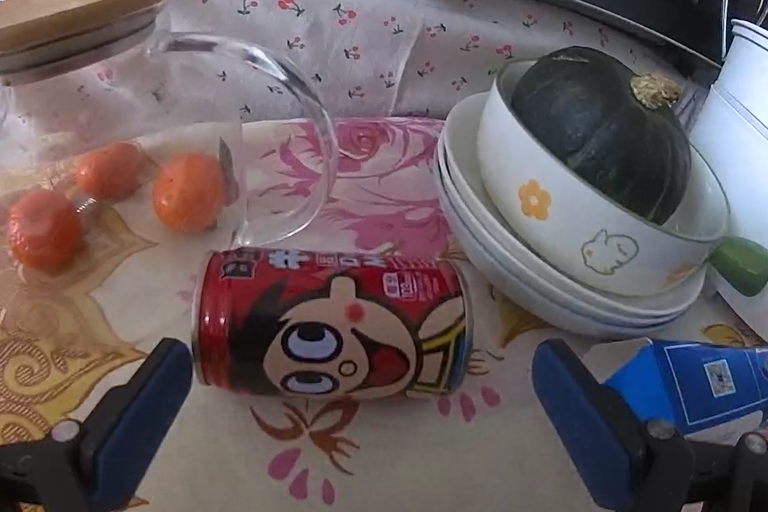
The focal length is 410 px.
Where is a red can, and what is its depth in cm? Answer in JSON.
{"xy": [303, 324], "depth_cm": 11.3}
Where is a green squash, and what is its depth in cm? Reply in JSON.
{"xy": [605, 117], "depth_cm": 13.5}
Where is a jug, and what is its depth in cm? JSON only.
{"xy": [140, 144], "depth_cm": 20.0}
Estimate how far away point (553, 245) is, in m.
0.154
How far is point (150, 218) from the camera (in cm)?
19.1
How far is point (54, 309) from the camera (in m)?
0.143
